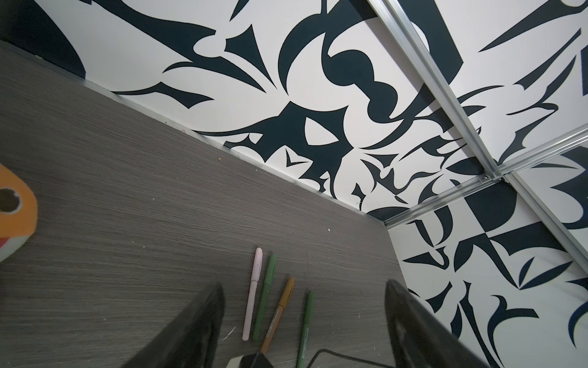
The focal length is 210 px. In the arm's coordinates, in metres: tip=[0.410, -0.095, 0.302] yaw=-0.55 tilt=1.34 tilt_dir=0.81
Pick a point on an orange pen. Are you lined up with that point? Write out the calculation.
Orange pen: pixel (282, 303)
Spot straight below the gripper: (143, 363)
Error right in the image ≈ 0.190 m
Error up in the image ≈ 0.088 m
Image right, in the arm's axes = (cos(yaw), sin(yaw)) = (cos(-0.55), sin(-0.55)) = (0.853, -0.523)
Image up, in the arm's axes = (-sin(yaw), cos(yaw)) = (0.523, 0.853)
Move = error right × image right + error up × image up = 0.190 × (0.853, -0.523) + 0.088 × (0.523, 0.853) = (0.208, -0.024) m
New position = tip + move = (0.410, -0.095) + (0.208, -0.024) = (0.618, -0.119) m
Length of the move = √(0.208² + (-0.024)²) = 0.209 m
Lined up (within 0.02 m)? 0.209 ≥ 0.02, so no
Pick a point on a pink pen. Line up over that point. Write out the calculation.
Pink pen: pixel (258, 258)
Spot straight below the gripper: (143, 363)
Error right in the image ≈ 0.124 m
Error up in the image ≈ 0.150 m
Image right, in the arm's axes = (cos(yaw), sin(yaw)) = (cos(-0.55), sin(-0.55)) = (0.853, -0.523)
Image up, in the arm's axes = (-sin(yaw), cos(yaw)) = (0.523, 0.853)
Move = error right × image right + error up × image up = 0.124 × (0.853, -0.523) + 0.150 × (0.523, 0.853) = (0.184, 0.063) m
New position = tip + move = (0.410, -0.095) + (0.184, 0.063) = (0.594, -0.032) m
Length of the move = √(0.184² + 0.063²) = 0.194 m
Already lined up (within 0.02 m)? 0.194 ≥ 0.02, so no
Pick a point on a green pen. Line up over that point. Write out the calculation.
Green pen: pixel (268, 280)
Spot straight below the gripper: (143, 363)
Error right in the image ≈ 0.154 m
Error up in the image ≈ 0.119 m
Image right, in the arm's axes = (cos(yaw), sin(yaw)) = (cos(-0.55), sin(-0.55)) = (0.853, -0.523)
Image up, in the arm's axes = (-sin(yaw), cos(yaw)) = (0.523, 0.853)
Move = error right × image right + error up × image up = 0.154 × (0.853, -0.523) + 0.119 × (0.523, 0.853) = (0.194, 0.021) m
New position = tip + move = (0.410, -0.095) + (0.194, 0.021) = (0.604, -0.074) m
Length of the move = √(0.194² + 0.021²) = 0.195 m
Already lined up (within 0.02 m)? 0.195 ≥ 0.02, so no
